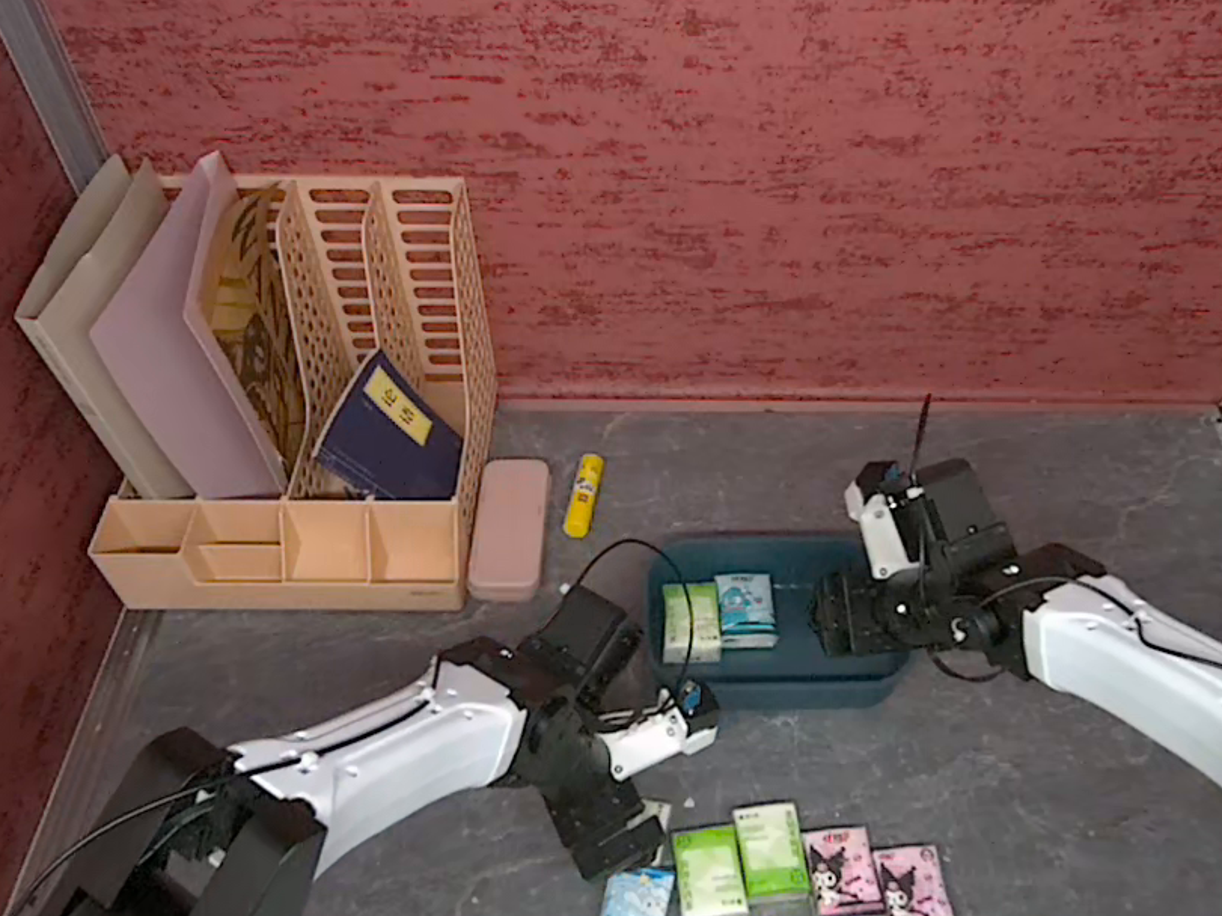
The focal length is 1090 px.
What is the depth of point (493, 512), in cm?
111.9
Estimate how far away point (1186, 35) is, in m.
0.933
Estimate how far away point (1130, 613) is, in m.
0.615
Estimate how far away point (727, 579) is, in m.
1.045
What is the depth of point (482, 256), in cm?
112.1
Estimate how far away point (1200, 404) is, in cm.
125.1
